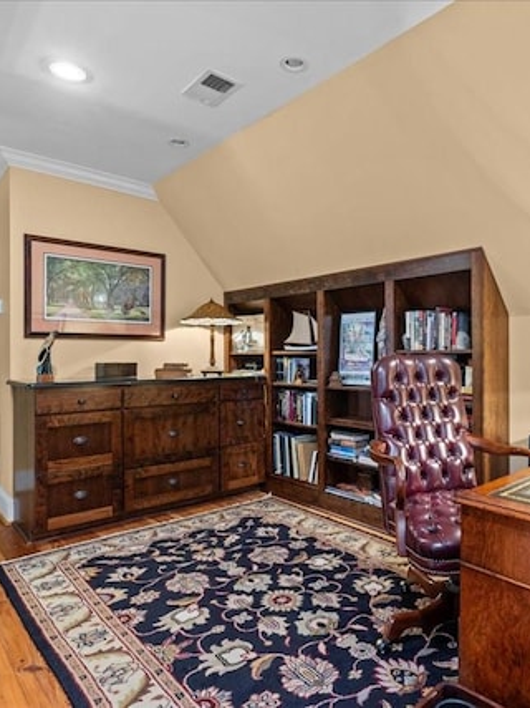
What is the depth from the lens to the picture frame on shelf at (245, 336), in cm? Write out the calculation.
Edge pixels: (247, 314), (247, 354)
Actual span parallel to the image plane ≈ 34.5 cm
Span in the image = 354 - 314 = 40 px
Focal length ≈ 500 px
Depth = focal length · actual span / span in the image = 500 · 34.5 / 40 = 431.2 cm
